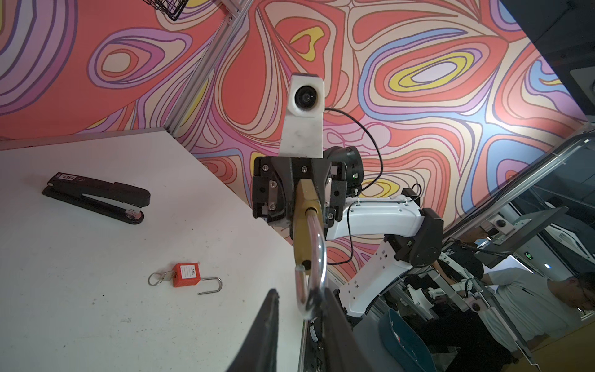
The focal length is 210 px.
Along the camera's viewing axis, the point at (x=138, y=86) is 57 cm out.
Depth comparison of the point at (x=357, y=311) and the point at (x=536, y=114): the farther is the point at (x=536, y=114).
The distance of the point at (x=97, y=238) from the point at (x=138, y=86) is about 40 cm.
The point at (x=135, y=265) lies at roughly 39 cm from the camera.
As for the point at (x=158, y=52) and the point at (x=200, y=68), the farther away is the point at (x=200, y=68).
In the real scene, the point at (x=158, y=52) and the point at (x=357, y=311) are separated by 80 cm, point to point.
